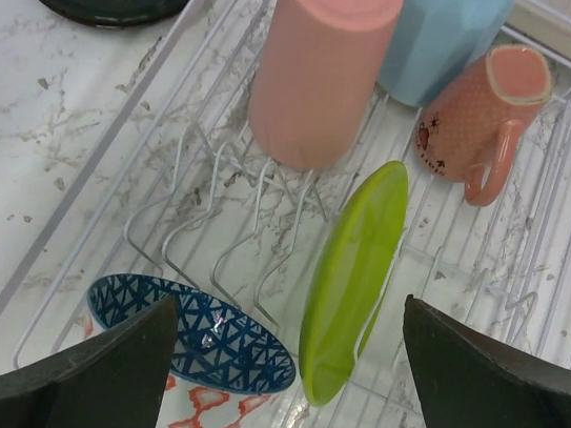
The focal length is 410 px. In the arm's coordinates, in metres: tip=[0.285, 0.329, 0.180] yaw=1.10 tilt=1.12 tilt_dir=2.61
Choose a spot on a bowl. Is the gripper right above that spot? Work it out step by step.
Bowl: pixel (229, 364)
Where the gripper would land: (266, 332)
Error right in the image ≈ -0.024 m
Error up in the image ≈ -0.020 m
Image right, in the arm's axes = (cos(yaw), sin(yaw)) = (cos(1.10), sin(1.10)) = (0.454, 0.891)
Image up, in the arm's axes = (-sin(yaw), cos(yaw)) = (-0.891, 0.454)
Move = error right × image right + error up × image up = -0.024 × (0.454, 0.891) + (-0.020) × (-0.891, 0.454) = (0.007, -0.030) m
Target = tip + move = (0.285, 0.329) + (0.007, -0.030) = (0.292, 0.299) m
Distance to move = √(0.007² + (-0.030)²) = 0.031 m
Lined up (within 0.02 m)? 0.031 ≥ 0.02, so no
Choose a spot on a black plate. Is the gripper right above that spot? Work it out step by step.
Black plate: pixel (113, 17)
Where the gripper would land: (266, 332)
Error right in the image ≈ -0.122 m
Error up in the image ≈ 0.241 m
Image right, in the arm's axes = (cos(yaw), sin(yaw)) = (cos(1.10), sin(1.10)) = (0.454, 0.891)
Image up, in the arm's axes = (-sin(yaw), cos(yaw)) = (-0.891, 0.454)
Move = error right × image right + error up × image up = -0.122 × (0.454, 0.891) + 0.241 × (-0.891, 0.454) = (-0.270, 0.001) m
Target = tip + move = (0.285, 0.329) + (-0.270, 0.001) = (0.015, 0.330) m
Distance to move = √((-0.270)² + 0.001²) = 0.270 m
Lined up (within 0.02 m)? 0.270 ≥ 0.02, so no
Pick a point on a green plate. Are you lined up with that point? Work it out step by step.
Green plate: pixel (353, 264)
Where the gripper would land: (266, 332)
Error right in the image ≈ 0.041 m
Error up in the image ≈ 0.032 m
Image right, in the arm's axes = (cos(yaw), sin(yaw)) = (cos(1.10), sin(1.10)) = (0.454, 0.891)
Image up, in the arm's axes = (-sin(yaw), cos(yaw)) = (-0.891, 0.454)
Move = error right × image right + error up × image up = 0.041 × (0.454, 0.891) + 0.032 × (-0.891, 0.454) = (-0.010, 0.051) m
Target = tip + move = (0.285, 0.329) + (-0.010, 0.051) = (0.275, 0.380) m
Distance to move = √((-0.010)² + 0.051²) = 0.052 m
Lined up (within 0.02 m)? 0.052 ≥ 0.02, so no
